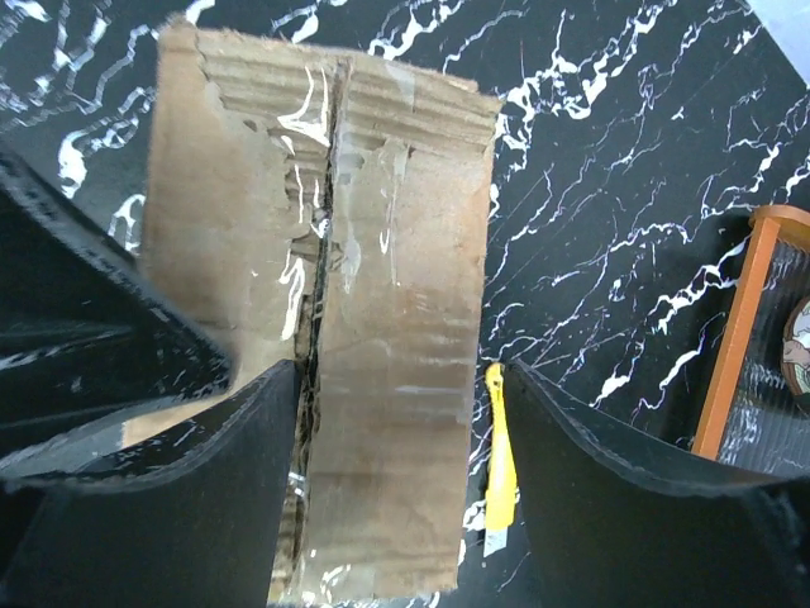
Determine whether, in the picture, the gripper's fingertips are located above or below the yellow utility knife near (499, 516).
The gripper's fingertips appear above the yellow utility knife near (499, 516) in the picture.
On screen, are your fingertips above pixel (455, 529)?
Yes.
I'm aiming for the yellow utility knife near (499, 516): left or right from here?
The yellow utility knife? right.
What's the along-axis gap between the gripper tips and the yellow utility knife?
Approx. 4.4 cm.
